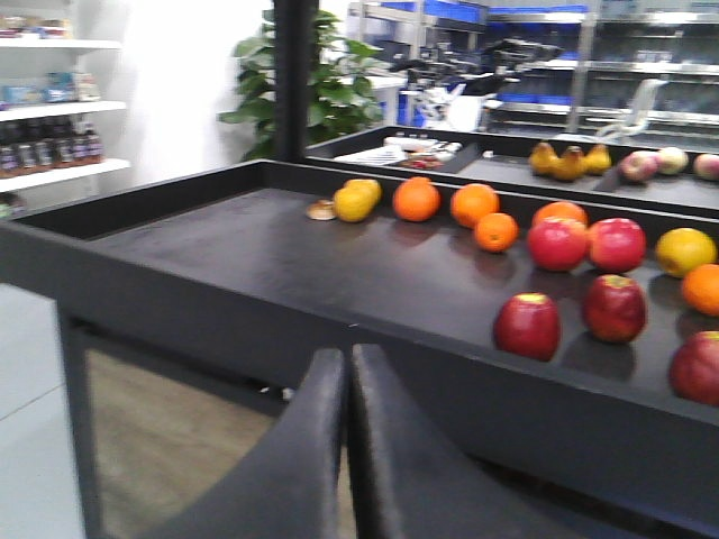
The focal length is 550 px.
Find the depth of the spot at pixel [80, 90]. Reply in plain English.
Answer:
Depth: 110.2 in.
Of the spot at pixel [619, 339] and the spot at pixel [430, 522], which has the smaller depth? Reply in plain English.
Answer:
the spot at pixel [430, 522]
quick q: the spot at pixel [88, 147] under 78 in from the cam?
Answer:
no
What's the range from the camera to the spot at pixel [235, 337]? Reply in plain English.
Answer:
Depth: 26.9 in.
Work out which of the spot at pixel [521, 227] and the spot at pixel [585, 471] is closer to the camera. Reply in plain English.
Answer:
The spot at pixel [585, 471] is nearer the lens.
